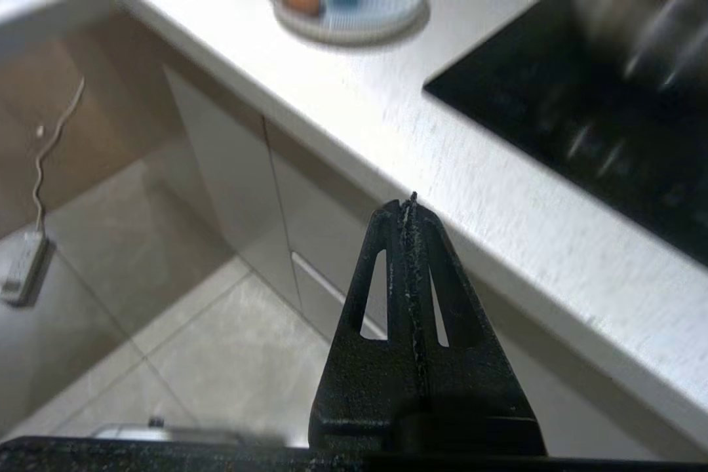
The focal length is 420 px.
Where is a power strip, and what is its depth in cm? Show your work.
Pixel: (23, 271)
Endpoints: (10, 303), (38, 232)
Span in the image = sqrt((38 - 10)^2 + (303 - 232)^2) = 76 px
Actual span ≈ 22.0 cm
Depth = focal length * actual span / span in the image = 420 * 22.0 / 76 = 121.6 cm
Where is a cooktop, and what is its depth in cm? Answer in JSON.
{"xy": [670, 155], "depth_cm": 38.1}
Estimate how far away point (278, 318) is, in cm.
115.8
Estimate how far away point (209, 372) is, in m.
1.074
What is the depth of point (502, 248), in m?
0.331
